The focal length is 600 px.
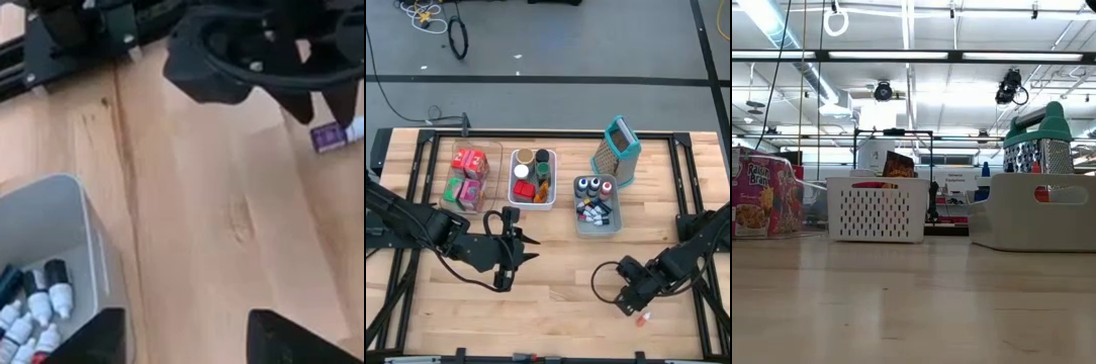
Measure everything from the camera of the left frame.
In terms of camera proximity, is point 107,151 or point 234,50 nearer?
point 234,50

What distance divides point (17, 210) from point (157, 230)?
0.360 feet

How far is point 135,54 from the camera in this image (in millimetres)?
606

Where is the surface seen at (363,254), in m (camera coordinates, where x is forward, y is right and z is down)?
(0.405, 0.120, 0.049)

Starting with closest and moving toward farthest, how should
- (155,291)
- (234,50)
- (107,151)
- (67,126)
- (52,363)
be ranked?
(52,363) → (234,50) → (155,291) → (107,151) → (67,126)

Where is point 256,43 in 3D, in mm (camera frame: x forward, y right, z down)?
(343, 40, -76)

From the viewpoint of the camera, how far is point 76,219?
1.480 ft

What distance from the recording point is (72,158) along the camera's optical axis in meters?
0.552

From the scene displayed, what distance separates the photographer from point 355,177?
44.5 cm

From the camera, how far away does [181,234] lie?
1.514ft

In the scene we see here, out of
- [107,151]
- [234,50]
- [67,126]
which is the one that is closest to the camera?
[234,50]

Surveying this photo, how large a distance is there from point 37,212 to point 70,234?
0.035 m

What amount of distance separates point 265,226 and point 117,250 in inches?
4.56

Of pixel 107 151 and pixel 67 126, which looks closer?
pixel 107 151

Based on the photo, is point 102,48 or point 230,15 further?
point 102,48

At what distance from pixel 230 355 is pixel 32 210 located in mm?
179

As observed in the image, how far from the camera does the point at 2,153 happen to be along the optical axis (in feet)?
1.939

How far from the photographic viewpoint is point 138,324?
0.424 meters

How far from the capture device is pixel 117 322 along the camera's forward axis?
0.098 meters

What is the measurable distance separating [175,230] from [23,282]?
130 millimetres

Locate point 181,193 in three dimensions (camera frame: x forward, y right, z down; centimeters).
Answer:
(48.6, -0.2, 1.0)

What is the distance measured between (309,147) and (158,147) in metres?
0.129

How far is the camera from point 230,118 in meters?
0.520
